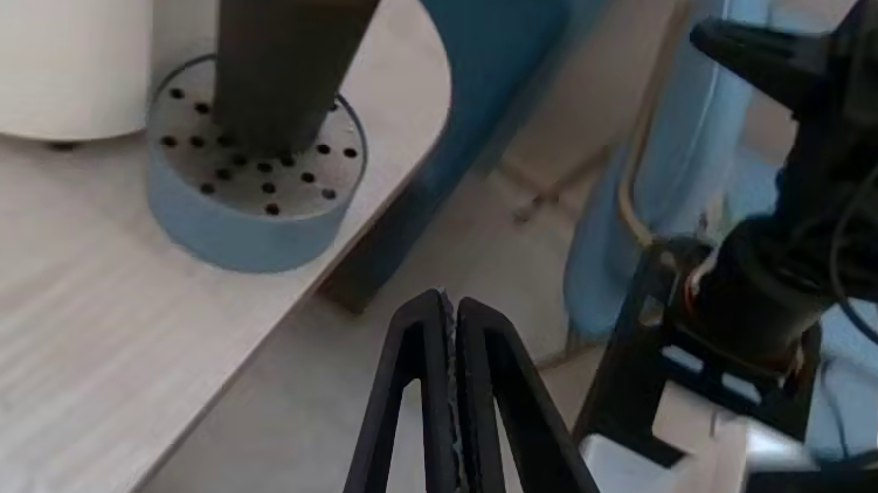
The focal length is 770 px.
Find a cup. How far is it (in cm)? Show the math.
Location: (296, 25)
Edges: (219, 32), (361, 41)
Size in pixels = sqrt((361 - 219)^2 + (41 - 32)^2) = 142 px
Real size: about 6.3 cm
Depth = focal length * real size / size in pixels = 770 * 6.3 / 142 = 34.2 cm
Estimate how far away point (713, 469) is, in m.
0.495
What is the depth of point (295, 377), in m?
1.232
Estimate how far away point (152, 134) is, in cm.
38.6
